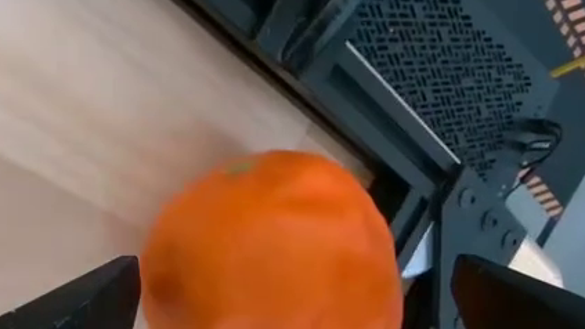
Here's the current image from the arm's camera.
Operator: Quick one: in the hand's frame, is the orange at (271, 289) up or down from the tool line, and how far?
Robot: For the arm to point straight at the orange at (271, 289), its up/down shift in the gripper's own frame is 0.002 m down.
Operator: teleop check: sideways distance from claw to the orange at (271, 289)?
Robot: The off-center distance of the orange at (271, 289) from the gripper centerline is 0.006 m left.
